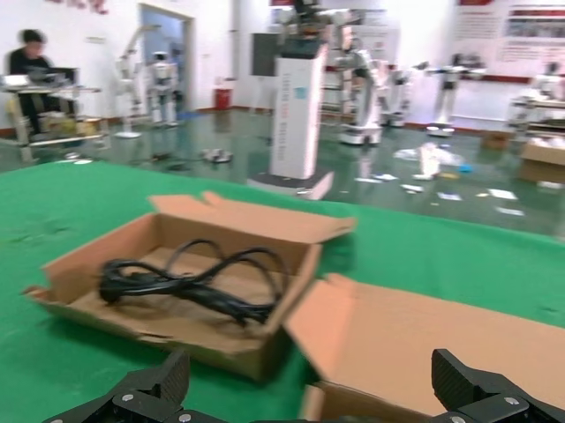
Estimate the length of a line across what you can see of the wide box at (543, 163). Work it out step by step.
True span ≈ 38.3 cm
Endpoints: (541, 180), (546, 146)
Apparent span = sqrt((546 - 541)^2 + (180 - 146)^2) = 34 px
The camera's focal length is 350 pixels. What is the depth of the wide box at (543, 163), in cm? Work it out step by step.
Depth = focal length * true span / apparent span = 350 * 38.3 / 34 = 394.3 cm
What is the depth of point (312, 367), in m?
0.322
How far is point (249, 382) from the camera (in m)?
0.300
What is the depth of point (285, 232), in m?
0.541
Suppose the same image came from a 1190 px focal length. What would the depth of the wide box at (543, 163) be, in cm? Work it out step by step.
Depth = focal length * true span / apparent span = 1190 * 38.3 / 34 = 1340.5 cm
